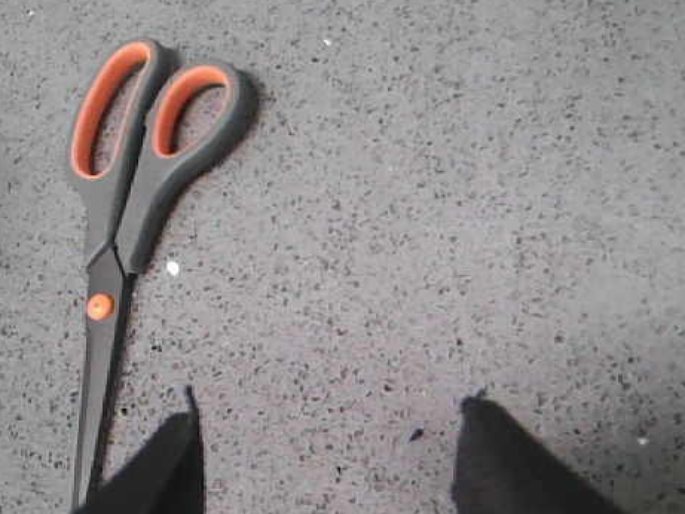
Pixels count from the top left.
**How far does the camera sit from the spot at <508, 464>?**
Approximately 91 millimetres

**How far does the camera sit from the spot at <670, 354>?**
Approximately 215 millimetres

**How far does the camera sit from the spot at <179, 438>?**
Approximately 100 millimetres

